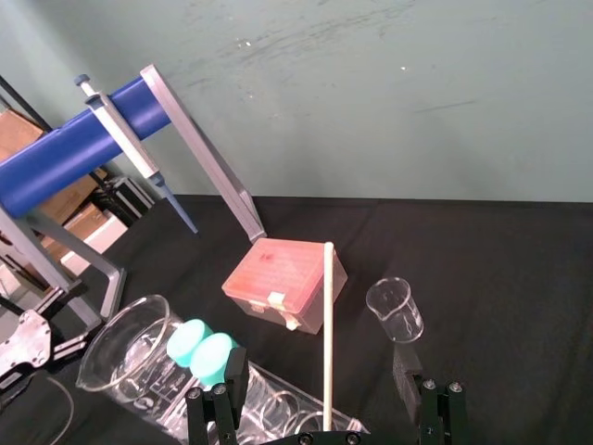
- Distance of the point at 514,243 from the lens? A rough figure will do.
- 350 millimeters.
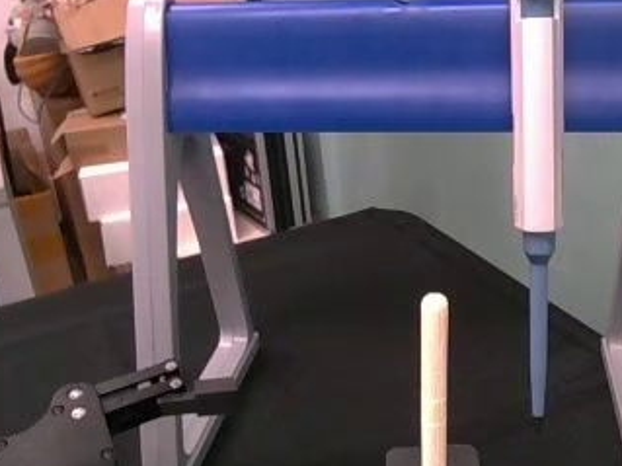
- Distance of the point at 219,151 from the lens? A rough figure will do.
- 1745 millimeters.
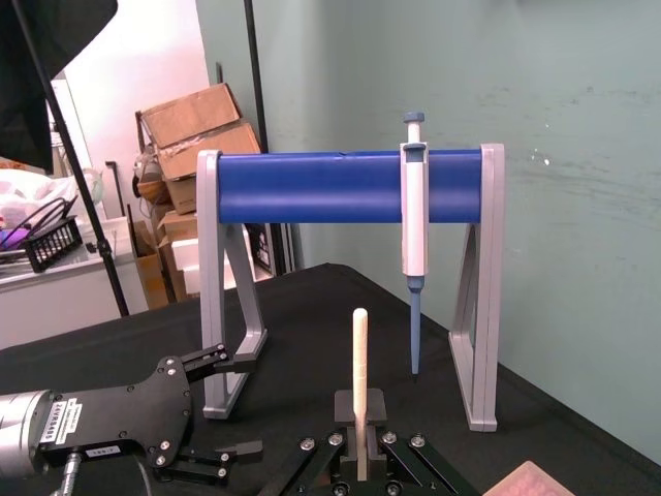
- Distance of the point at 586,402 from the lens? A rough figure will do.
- 728 millimeters.
